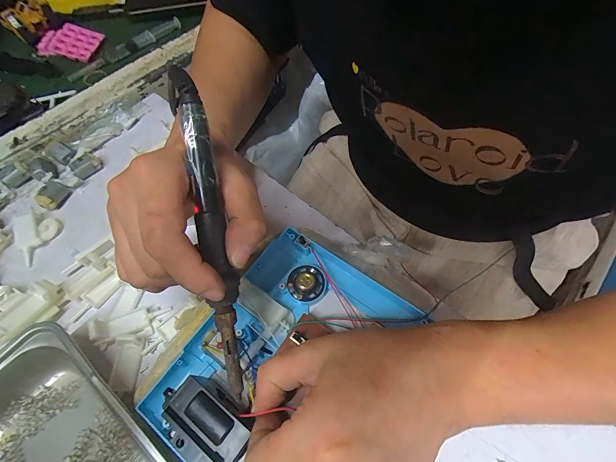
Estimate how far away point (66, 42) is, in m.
0.445
